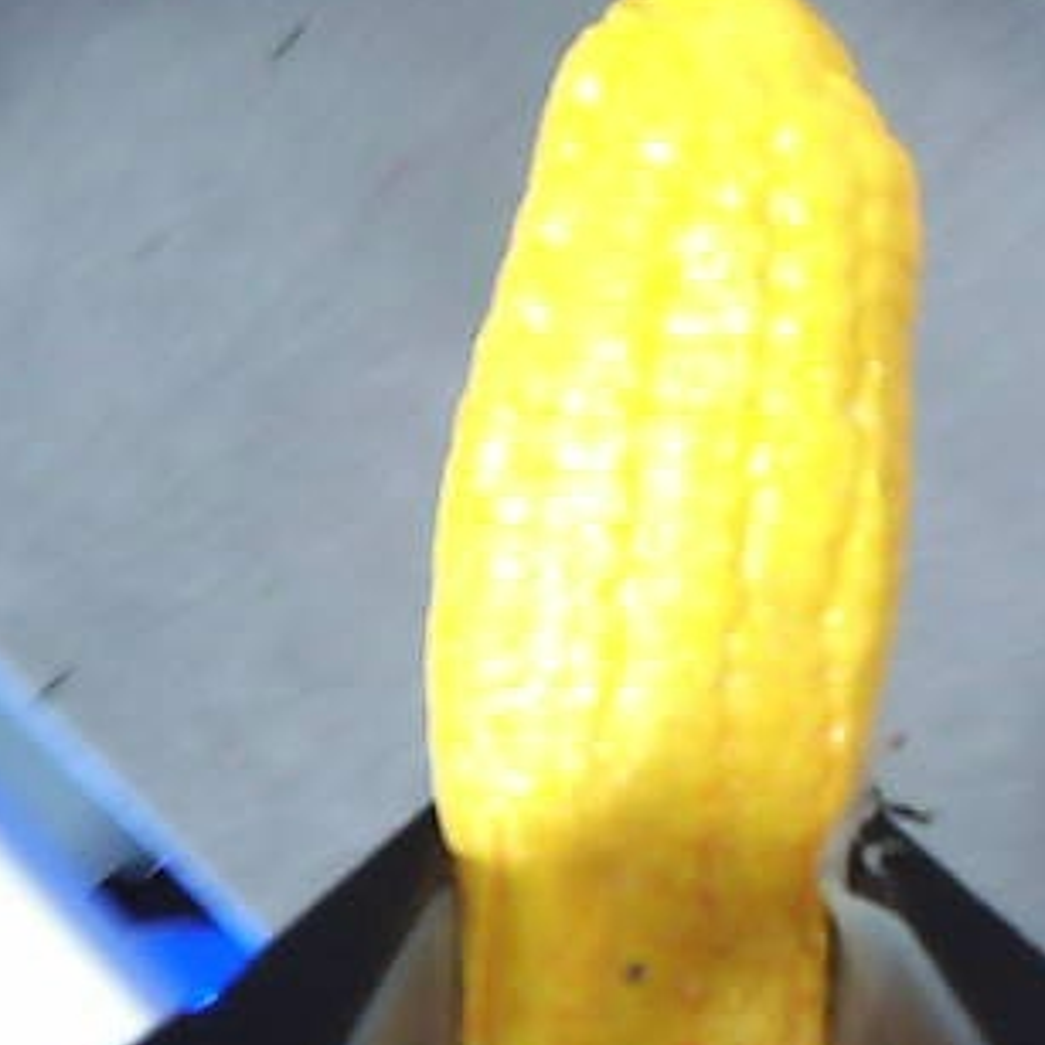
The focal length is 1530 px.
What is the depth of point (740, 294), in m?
0.11
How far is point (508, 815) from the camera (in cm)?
11.2
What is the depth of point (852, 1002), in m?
0.12
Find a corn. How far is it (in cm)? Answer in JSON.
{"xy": [675, 474], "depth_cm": 11.0}
